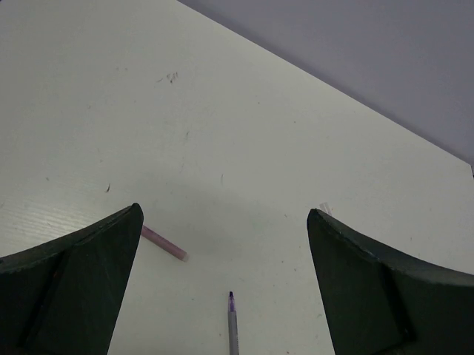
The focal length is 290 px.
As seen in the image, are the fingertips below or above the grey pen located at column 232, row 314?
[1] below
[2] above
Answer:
2
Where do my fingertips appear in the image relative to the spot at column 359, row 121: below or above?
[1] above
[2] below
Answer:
2
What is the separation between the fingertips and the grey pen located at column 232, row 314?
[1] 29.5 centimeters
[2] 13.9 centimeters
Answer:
1
